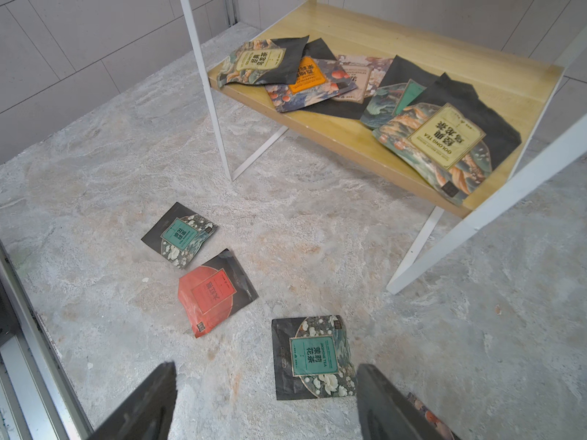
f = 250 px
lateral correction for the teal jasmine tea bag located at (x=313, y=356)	Right.
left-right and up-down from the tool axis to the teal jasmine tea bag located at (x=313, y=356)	Right by 5 cm, down by 15 cm.
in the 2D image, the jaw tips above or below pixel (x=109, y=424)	Above.
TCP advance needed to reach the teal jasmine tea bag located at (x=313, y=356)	13 cm.
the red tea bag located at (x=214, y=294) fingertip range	24 cm.
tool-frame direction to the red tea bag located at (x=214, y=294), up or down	Down.
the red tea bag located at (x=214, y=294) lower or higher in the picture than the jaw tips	Higher.
